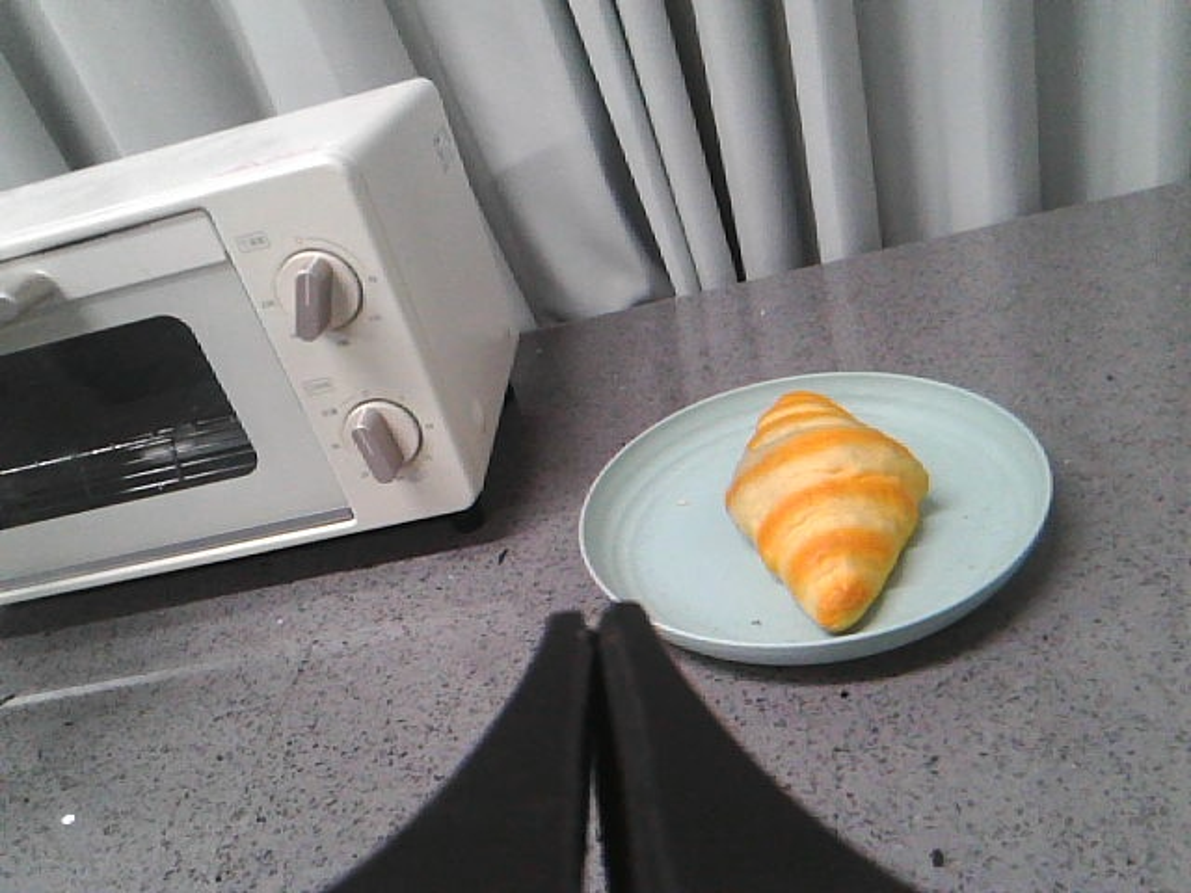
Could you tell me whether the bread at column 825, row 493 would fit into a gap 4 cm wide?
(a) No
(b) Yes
(a)
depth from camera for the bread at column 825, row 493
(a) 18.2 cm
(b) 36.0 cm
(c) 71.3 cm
(b)
